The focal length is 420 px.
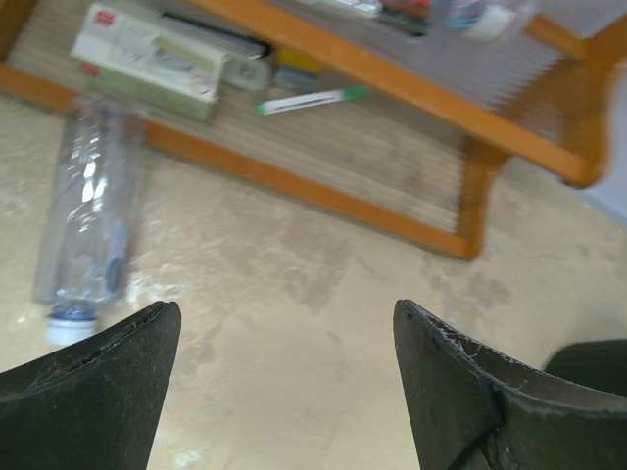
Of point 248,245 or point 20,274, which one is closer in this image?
point 20,274

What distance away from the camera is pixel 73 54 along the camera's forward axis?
32.0 cm

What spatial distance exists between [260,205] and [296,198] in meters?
0.036

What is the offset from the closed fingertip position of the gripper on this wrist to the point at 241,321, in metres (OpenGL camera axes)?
(-0.055, -0.052, -0.229)

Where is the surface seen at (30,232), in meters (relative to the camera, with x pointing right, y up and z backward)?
(-0.228, 0.002, -0.333)

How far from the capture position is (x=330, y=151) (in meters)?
0.447

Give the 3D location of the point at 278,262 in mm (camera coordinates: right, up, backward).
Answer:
(-33, -27, -402)

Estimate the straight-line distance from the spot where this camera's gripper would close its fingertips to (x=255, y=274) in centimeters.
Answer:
24.8

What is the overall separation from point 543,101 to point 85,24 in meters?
0.413

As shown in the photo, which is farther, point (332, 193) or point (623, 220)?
point (623, 220)

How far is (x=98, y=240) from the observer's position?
312 millimetres

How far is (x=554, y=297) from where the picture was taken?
521 millimetres

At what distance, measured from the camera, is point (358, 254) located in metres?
0.435

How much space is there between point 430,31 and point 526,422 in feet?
1.048

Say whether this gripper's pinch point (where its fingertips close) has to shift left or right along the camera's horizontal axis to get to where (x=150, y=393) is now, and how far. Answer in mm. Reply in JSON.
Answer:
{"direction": "left", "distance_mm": 37}

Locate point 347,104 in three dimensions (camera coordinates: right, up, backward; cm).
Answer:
(3.7, 14.4, -46.7)

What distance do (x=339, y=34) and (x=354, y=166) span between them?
0.582 ft

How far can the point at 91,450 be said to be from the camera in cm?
8.6

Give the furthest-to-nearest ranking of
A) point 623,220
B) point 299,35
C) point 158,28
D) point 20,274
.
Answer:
point 623,220, point 158,28, point 20,274, point 299,35

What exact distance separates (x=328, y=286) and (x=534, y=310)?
0.268 m

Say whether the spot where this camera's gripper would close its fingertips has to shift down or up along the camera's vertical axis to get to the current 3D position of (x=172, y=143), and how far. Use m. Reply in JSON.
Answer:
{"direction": "up", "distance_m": 0.105}

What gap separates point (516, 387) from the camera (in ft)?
0.248

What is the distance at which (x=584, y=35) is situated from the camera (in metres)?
0.370

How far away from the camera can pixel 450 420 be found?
0.302ft

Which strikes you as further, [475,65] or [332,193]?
[332,193]

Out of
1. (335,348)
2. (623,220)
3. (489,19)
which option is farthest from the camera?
(623,220)

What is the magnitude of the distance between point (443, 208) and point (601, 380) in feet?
0.763
